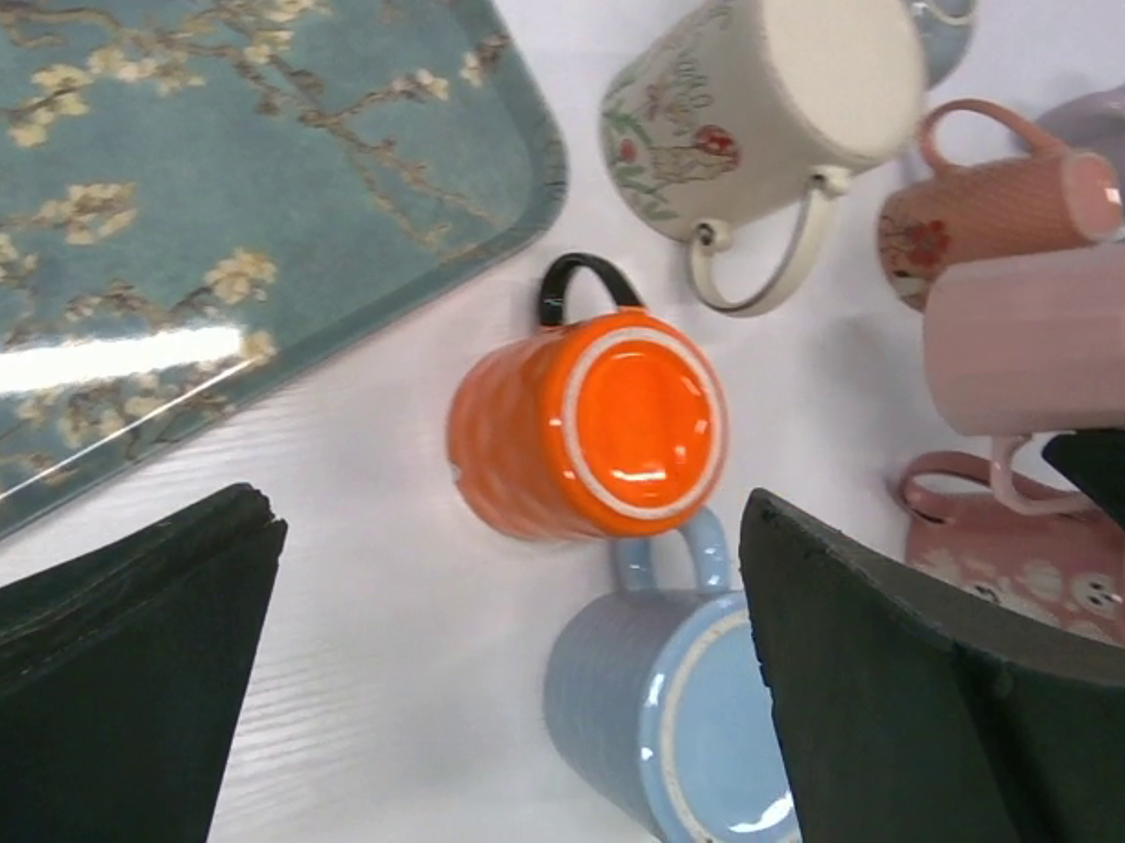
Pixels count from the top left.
(1) Which would be the incorrect pick if the instruction was 'take the one on the left in this view', the pink mug seen at (1054, 567) or the cream mug seen at (763, 105)?
1) the pink mug 2) the cream mug
Solution: 1
(2) After turning the image 90 degrees counterclockwise, is the cream mug seen at (763, 105) above or below the orange mug seen at (585, 416)?
1) above 2) below
Solution: 1
